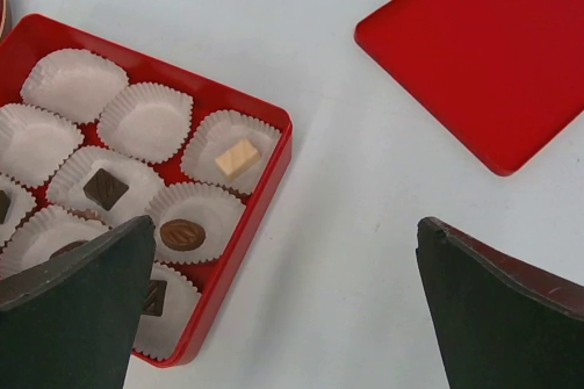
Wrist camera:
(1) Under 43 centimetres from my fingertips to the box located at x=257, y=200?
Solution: yes
